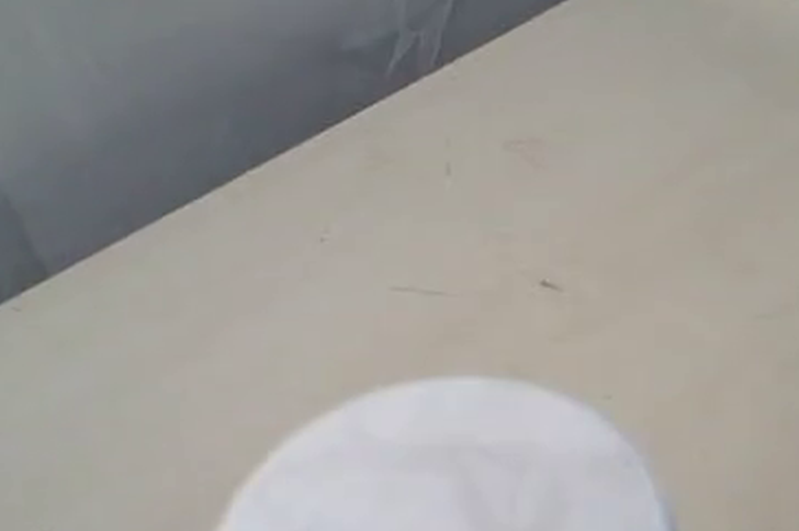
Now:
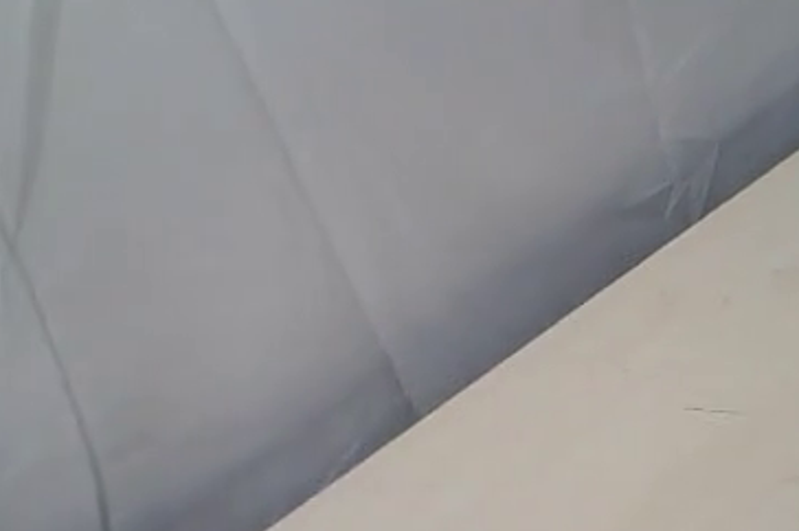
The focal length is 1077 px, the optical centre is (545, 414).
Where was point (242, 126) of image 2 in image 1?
out of view
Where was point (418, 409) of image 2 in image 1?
[47, 267]
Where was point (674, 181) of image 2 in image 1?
[401, 28]
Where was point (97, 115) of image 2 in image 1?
out of view
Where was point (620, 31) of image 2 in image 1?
out of view
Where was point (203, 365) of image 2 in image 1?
out of view
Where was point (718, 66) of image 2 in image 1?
out of view
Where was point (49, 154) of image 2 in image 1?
out of view
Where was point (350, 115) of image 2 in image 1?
out of view
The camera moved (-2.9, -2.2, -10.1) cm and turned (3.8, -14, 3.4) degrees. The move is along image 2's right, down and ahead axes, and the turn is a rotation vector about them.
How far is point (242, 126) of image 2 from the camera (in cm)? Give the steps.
Same point in image 1: out of view, so can't triangulate
Depth by eye ≈ 57.0 cm
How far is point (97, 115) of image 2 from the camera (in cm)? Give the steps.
Same point in image 1: out of view, so can't triangulate
Depth by eye ≈ 52.5 cm
